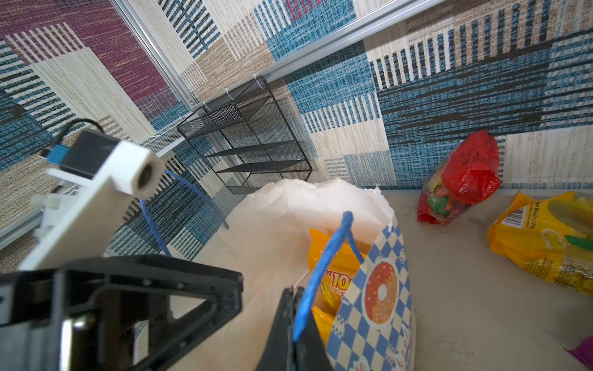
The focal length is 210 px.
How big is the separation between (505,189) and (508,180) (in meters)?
0.019

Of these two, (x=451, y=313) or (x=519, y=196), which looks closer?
(x=451, y=313)

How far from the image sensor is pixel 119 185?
0.143 m

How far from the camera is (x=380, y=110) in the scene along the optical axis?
48.8 cm

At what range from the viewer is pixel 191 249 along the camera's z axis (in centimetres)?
79.7

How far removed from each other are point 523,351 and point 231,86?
740 millimetres

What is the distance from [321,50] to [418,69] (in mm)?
192

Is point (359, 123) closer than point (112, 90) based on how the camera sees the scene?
Yes

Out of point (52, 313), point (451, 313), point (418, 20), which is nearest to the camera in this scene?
point (52, 313)

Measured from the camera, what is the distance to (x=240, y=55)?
56.6 centimetres

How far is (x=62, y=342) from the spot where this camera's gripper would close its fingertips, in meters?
0.094

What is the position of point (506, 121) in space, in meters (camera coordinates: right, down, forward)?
(0.396, -0.107, 0.387)

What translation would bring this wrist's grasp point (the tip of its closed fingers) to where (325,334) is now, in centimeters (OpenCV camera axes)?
(4.9, 16.2, 21.9)

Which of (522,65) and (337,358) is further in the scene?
(522,65)

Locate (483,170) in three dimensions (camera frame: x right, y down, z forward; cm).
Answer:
(30.5, -1.9, 33.3)

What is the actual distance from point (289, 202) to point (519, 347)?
35.3 centimetres

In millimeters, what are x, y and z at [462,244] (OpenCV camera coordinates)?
(319, 108, 393)

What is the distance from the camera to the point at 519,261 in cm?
30.9

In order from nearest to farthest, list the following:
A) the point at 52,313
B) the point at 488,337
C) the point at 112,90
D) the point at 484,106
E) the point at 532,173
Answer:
the point at 52,313 → the point at 488,337 → the point at 484,106 → the point at 532,173 → the point at 112,90

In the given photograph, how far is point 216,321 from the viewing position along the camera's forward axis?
112 millimetres

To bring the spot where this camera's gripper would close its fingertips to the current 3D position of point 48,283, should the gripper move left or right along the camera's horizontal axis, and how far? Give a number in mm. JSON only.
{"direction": "left", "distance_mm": 120}

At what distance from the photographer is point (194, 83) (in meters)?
0.727

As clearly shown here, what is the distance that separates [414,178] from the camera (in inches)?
21.68

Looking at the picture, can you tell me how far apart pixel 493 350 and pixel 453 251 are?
147 mm

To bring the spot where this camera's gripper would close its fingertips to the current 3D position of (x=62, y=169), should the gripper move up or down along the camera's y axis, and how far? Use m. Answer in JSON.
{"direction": "up", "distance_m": 0.058}

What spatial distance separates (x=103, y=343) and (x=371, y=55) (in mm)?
517

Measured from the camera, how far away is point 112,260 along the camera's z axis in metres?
0.103
